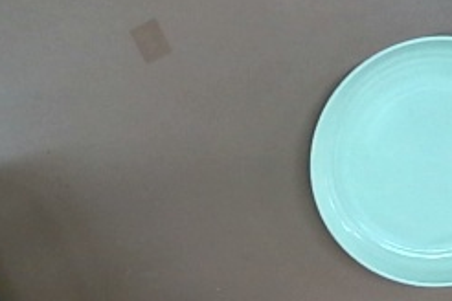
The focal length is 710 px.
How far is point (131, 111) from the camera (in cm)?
58.2
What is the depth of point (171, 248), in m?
0.60
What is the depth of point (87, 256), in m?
0.61
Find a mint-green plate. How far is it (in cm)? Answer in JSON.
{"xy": [441, 134], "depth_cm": 56.6}
